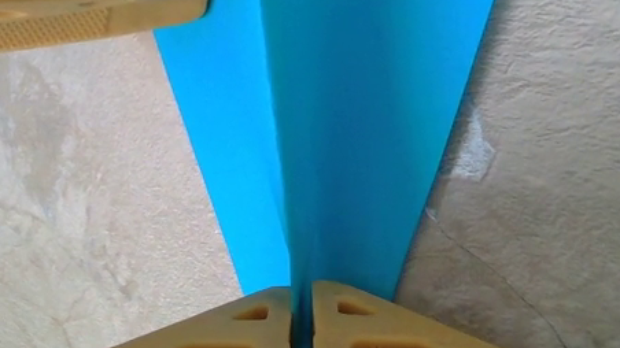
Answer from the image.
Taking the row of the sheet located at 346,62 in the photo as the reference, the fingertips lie below it.
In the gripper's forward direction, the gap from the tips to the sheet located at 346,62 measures 1.1 cm.
